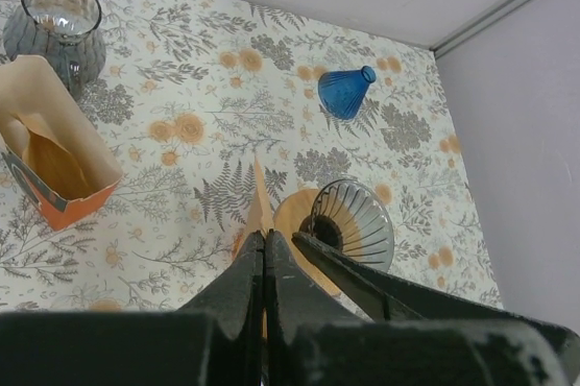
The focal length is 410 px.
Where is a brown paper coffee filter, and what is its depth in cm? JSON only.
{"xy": [47, 158], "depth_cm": 37.8}
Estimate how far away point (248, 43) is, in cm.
66.6
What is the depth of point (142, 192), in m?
0.509
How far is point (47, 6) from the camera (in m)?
0.435
